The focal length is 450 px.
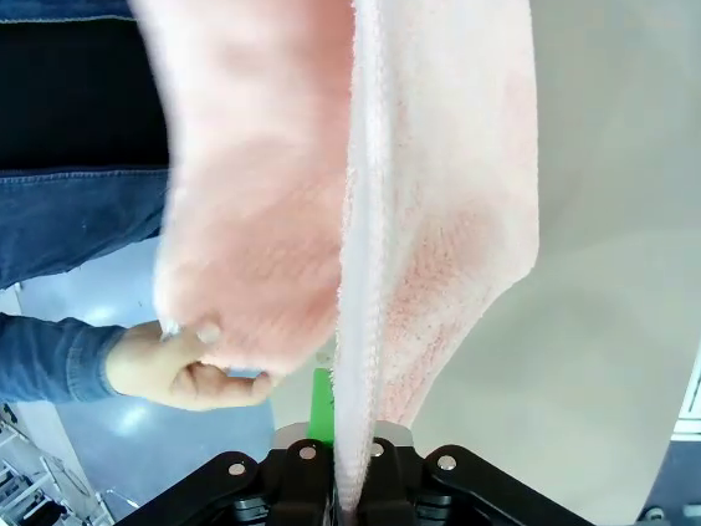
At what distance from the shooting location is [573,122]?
0.416 meters

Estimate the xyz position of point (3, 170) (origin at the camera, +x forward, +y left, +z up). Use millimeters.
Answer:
(310, 306, 84)

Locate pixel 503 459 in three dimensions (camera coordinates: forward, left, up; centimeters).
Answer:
(56.4, -21.5, -27.2)

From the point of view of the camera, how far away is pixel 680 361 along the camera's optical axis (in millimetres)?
437

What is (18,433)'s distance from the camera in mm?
3397

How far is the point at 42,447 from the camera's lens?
10.474 feet

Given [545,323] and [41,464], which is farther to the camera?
[41,464]

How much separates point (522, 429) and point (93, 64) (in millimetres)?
656

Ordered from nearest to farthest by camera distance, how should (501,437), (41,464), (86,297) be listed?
(501,437) < (86,297) < (41,464)

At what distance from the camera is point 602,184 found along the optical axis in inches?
16.70

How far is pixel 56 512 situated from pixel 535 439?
14.577 feet

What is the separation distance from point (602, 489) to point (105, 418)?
2.862 metres

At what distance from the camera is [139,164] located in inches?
17.74

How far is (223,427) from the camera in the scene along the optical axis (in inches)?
80.72

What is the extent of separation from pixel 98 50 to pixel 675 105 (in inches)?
23.13

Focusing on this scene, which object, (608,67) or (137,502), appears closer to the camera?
(608,67)

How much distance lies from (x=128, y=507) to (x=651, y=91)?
12.417 ft

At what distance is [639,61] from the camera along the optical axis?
0.369 m

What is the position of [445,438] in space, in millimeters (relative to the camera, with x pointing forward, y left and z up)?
(586, -133, -242)

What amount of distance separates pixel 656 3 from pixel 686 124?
134 millimetres

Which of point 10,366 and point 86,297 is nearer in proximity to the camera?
point 10,366

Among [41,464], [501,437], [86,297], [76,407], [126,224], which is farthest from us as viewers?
[41,464]

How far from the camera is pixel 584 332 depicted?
477 mm
